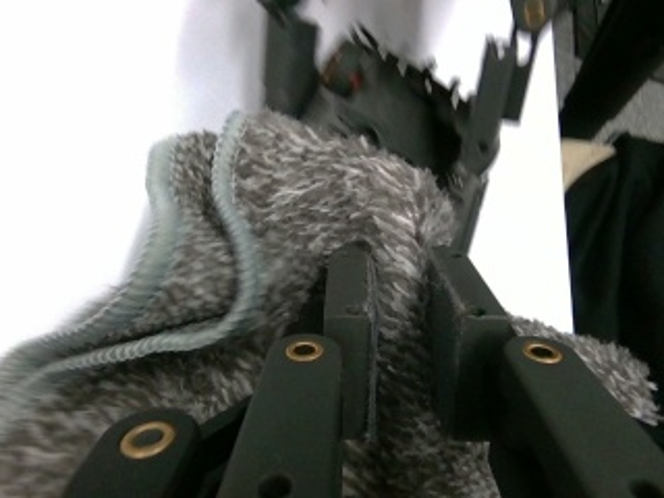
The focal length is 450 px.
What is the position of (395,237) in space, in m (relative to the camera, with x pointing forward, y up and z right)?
(0.089, 0.002, 0.013)

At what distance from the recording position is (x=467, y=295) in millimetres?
78

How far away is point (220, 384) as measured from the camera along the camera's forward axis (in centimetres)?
9.5

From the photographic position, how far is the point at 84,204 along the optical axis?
0.16 metres

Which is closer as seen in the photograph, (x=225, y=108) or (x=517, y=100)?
(x=517, y=100)

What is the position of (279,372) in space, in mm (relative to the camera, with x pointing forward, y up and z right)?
(64, -18, -7)

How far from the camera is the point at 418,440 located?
0.08 metres

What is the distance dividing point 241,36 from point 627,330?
0.827ft

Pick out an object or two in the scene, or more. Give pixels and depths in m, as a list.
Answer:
- grey fleece cloth (258, 281): 0.093 m

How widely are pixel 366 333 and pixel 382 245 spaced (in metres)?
0.02

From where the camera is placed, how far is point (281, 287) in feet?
0.31

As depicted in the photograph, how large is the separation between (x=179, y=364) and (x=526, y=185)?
0.16 meters

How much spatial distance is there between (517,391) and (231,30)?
0.18 meters

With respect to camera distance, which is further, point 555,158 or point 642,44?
point 642,44

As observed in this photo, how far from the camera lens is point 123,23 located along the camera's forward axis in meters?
0.18

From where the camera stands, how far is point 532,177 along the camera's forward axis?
0.19 metres

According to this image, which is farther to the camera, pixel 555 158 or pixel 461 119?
pixel 555 158

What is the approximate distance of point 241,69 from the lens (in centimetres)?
18.5
